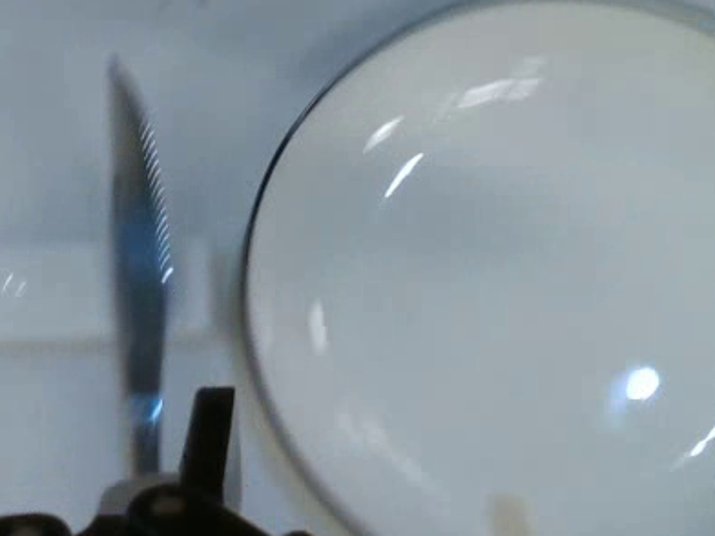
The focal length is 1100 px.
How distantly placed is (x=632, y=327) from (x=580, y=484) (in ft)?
0.16

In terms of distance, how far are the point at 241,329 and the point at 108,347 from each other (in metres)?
0.04

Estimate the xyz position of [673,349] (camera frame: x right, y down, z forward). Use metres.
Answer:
(0.093, 0.024, 0.337)

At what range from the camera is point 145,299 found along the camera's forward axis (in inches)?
13.25

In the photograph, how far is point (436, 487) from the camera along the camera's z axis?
326mm

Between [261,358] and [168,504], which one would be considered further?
[261,358]

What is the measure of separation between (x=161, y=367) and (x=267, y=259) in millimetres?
52

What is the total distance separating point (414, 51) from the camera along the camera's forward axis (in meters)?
0.33

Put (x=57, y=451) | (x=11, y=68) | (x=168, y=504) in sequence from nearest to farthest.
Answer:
(x=168, y=504)
(x=57, y=451)
(x=11, y=68)

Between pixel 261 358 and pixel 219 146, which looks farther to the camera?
pixel 219 146

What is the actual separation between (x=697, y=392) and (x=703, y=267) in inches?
1.48

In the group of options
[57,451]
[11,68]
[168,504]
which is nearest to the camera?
[168,504]

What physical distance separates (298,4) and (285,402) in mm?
143

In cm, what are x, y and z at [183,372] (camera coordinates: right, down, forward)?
(-5.5, 3.3, 34.7)

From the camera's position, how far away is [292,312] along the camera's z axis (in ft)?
1.07

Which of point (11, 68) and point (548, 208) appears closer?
point (548, 208)

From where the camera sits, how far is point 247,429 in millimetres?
343

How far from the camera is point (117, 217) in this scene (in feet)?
1.14

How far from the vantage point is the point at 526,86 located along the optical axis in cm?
34.4

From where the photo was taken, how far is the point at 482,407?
335mm

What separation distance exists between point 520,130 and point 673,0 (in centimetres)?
7.1

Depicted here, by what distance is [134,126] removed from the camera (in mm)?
368

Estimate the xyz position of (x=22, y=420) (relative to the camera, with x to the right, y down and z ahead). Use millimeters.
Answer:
(-106, 49, 347)
